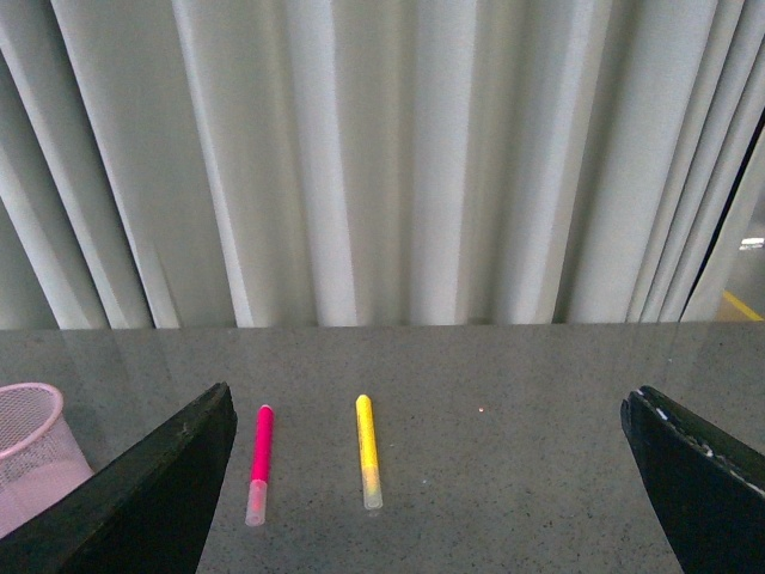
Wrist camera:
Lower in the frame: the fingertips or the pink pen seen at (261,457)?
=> the pink pen seen at (261,457)
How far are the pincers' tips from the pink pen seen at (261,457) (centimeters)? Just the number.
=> 38.7
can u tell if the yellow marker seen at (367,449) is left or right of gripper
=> left
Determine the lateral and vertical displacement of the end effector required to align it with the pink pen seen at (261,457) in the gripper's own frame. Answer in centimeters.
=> 12.3 left, 28.5 down
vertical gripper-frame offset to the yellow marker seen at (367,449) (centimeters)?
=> 28.5 down
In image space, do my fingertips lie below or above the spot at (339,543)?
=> above
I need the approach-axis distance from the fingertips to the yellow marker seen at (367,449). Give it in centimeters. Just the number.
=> 24.1
